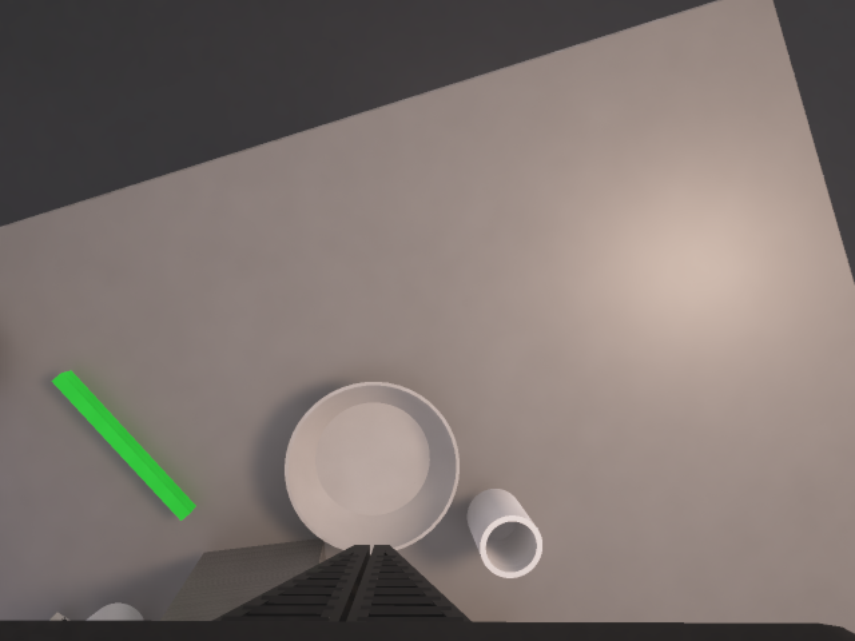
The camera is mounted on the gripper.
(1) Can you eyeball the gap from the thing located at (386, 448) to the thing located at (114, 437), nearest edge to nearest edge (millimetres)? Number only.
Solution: 80
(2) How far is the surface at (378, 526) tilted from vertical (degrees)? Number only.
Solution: 38
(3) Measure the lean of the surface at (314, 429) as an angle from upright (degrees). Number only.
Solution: 38
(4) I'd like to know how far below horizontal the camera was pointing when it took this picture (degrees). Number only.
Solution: 84
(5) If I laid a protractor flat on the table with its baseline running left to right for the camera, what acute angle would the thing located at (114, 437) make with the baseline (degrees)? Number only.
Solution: 50
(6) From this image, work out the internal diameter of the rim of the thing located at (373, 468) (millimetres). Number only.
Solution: 125
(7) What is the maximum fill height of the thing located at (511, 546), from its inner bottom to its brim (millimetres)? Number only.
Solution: 60
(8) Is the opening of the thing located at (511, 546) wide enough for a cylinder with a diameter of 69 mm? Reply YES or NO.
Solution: NO
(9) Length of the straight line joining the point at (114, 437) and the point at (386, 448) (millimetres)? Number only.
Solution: 204
